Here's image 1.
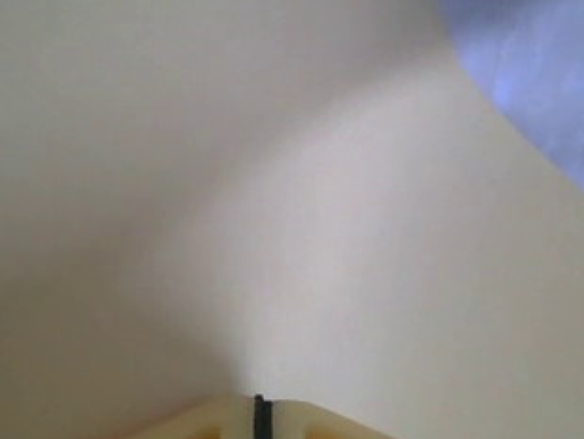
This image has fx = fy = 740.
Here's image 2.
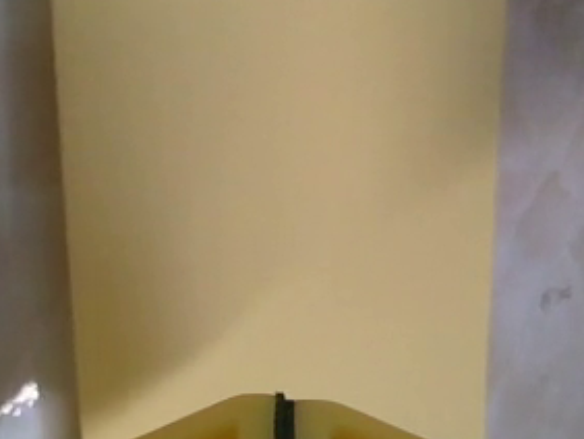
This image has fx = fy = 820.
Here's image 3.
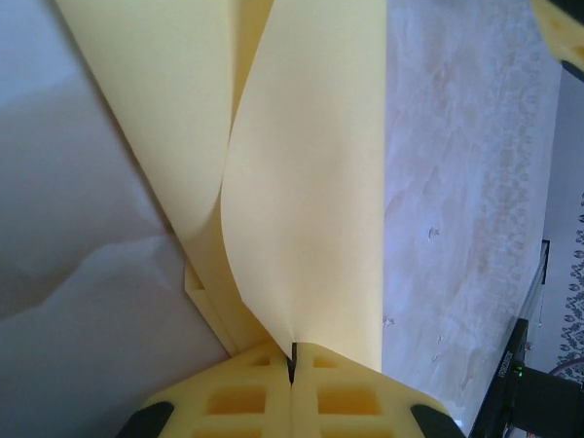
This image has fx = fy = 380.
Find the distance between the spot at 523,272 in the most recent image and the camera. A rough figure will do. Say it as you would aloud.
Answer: seventeen inches
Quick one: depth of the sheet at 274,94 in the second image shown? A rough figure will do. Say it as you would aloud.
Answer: five inches
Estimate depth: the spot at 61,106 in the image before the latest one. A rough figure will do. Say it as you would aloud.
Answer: four inches
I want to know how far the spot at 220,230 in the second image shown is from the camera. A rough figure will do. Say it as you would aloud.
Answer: five inches
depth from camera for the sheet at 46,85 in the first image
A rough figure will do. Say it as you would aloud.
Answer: three inches
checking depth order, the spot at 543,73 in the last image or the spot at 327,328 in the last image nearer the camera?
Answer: the spot at 327,328 in the last image
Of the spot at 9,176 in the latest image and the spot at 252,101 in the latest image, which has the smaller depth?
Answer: the spot at 9,176 in the latest image
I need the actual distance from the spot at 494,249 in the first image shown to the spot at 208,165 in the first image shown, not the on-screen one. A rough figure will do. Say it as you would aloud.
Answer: three inches
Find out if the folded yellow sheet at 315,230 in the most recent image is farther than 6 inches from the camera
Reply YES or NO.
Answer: NO
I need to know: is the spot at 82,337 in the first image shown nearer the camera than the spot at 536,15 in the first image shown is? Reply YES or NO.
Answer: YES
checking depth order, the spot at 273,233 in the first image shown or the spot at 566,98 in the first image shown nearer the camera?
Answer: the spot at 273,233 in the first image shown
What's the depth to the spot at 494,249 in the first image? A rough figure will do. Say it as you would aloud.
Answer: five inches
